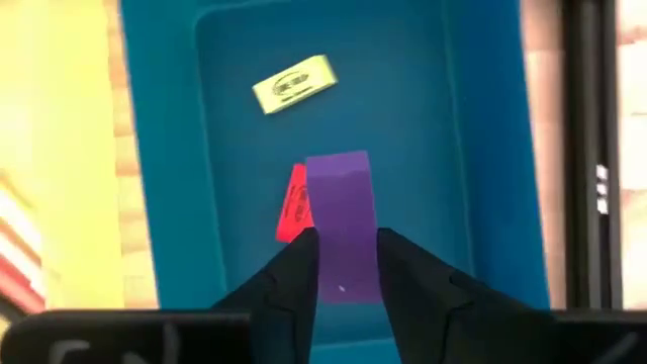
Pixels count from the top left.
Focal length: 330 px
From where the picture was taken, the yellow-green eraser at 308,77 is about 21.3 cm away.
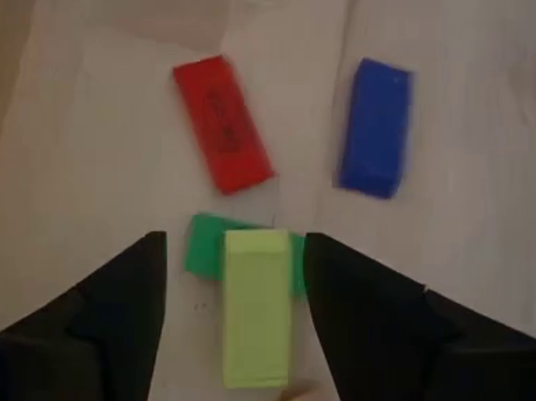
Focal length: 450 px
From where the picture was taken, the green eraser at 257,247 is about 14.3 cm away.
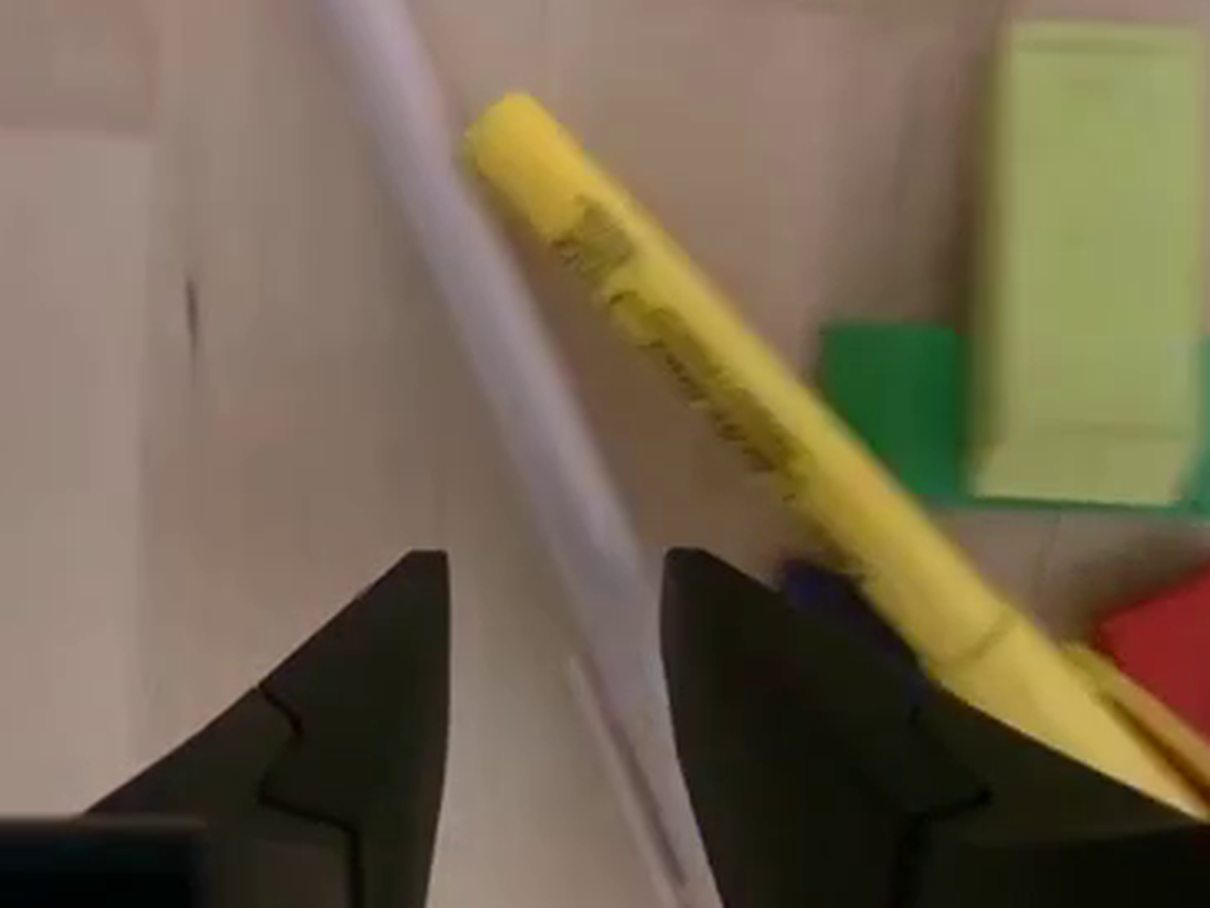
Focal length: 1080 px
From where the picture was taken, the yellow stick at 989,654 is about 11.0 cm away.
